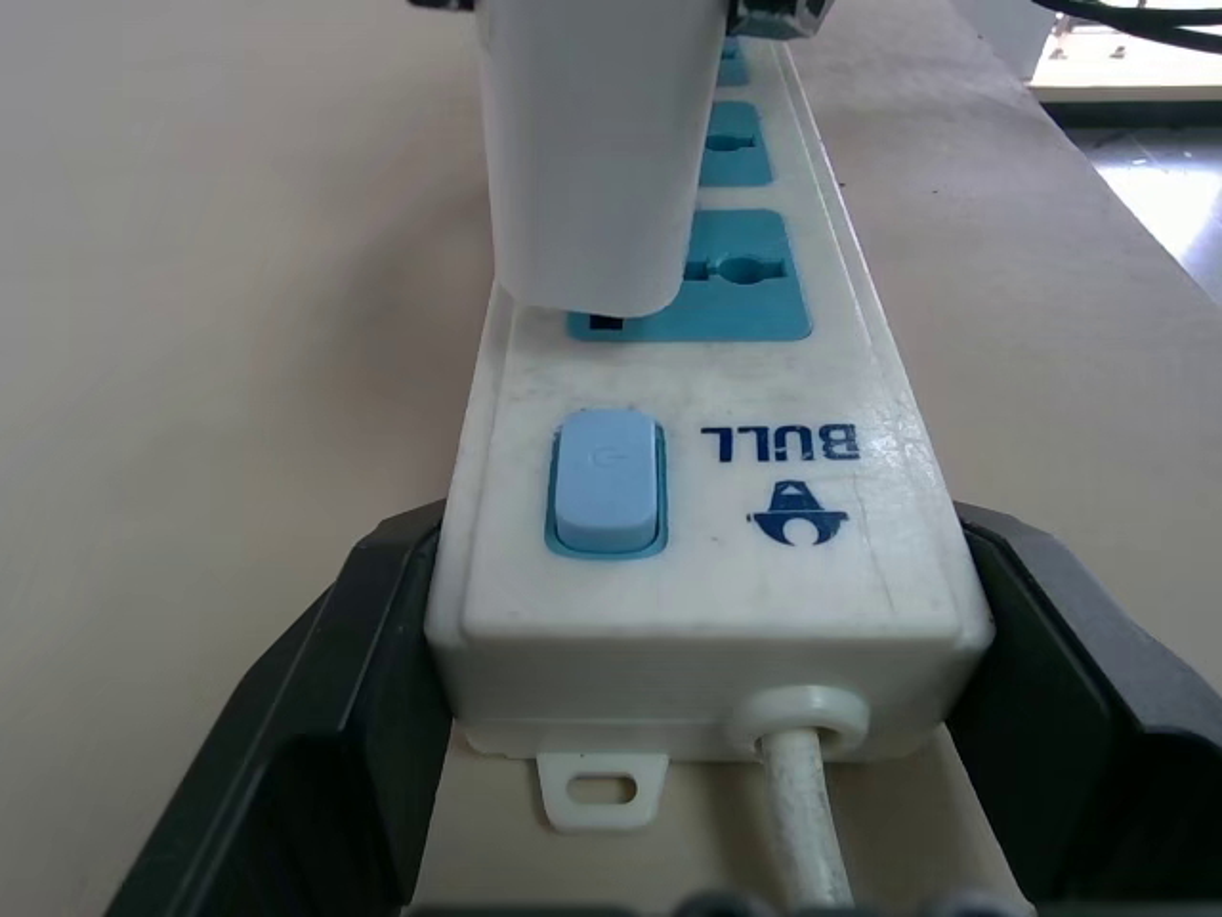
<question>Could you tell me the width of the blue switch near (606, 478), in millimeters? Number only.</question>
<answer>12</answer>
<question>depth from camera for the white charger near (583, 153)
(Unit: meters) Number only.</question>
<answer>0.076</answer>
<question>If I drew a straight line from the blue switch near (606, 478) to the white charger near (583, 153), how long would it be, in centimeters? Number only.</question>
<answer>3.4</answer>
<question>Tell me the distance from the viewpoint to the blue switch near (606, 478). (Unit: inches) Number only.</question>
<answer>3.2</answer>
